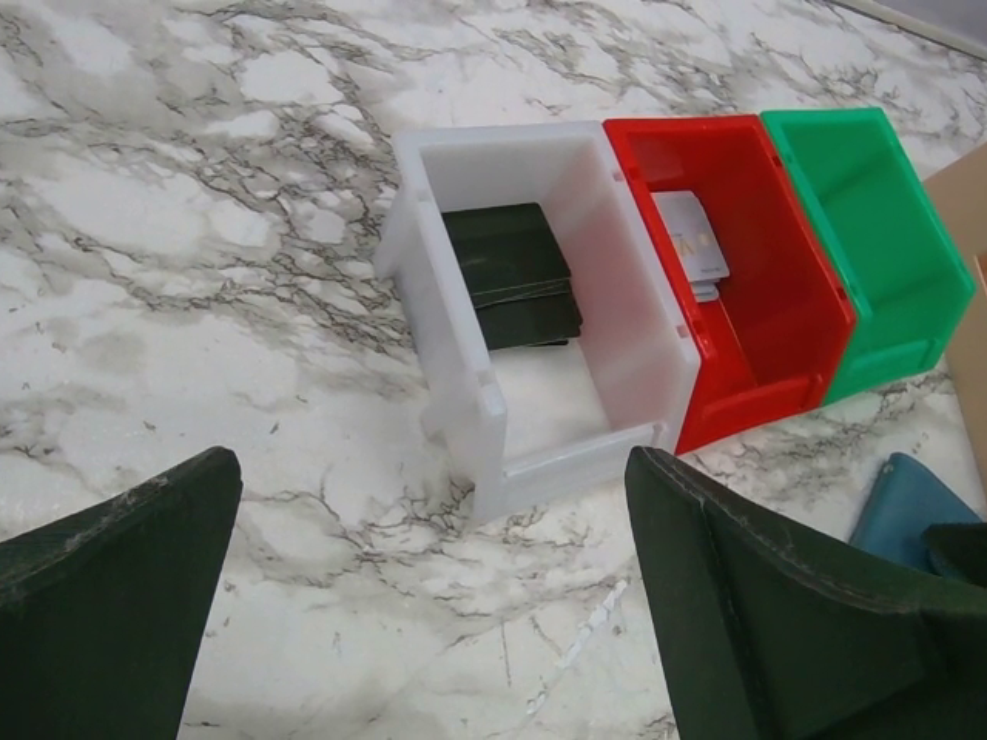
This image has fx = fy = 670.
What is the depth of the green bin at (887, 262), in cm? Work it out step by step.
Actual size: about 18.1 cm
Opposite edges: (848, 110), (906, 377)
Size in the image = sqrt((906 - 848)^2 + (377 - 110)^2) = 273 px
Depth = focal length * actual size / size in the image = 670 * 18.1 / 273 = 44.4 cm
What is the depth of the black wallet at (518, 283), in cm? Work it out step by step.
Actual size: about 8.4 cm
Opposite edges: (493, 208), (540, 345)
Size in the image = sqrt((540 - 493)^2 + (345 - 208)^2) = 145 px
Depth = focal length * actual size / size in the image = 670 * 8.4 / 145 = 38.8 cm
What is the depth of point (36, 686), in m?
0.077
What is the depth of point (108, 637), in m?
0.093
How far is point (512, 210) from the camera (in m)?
0.391
